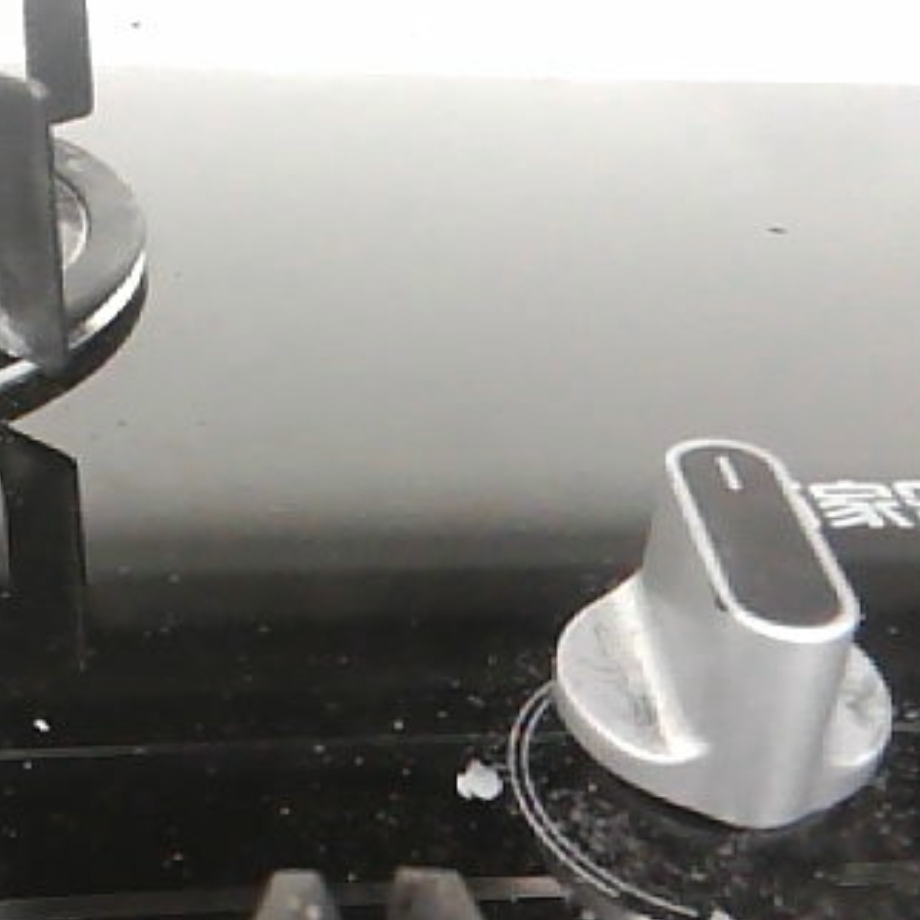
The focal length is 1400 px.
1. How wide is the knob at (718, 681), so I know how far to open the claw, in cm?
3.8cm
2. What's the depth to the knob at (718, 681), in cm?
16.5cm
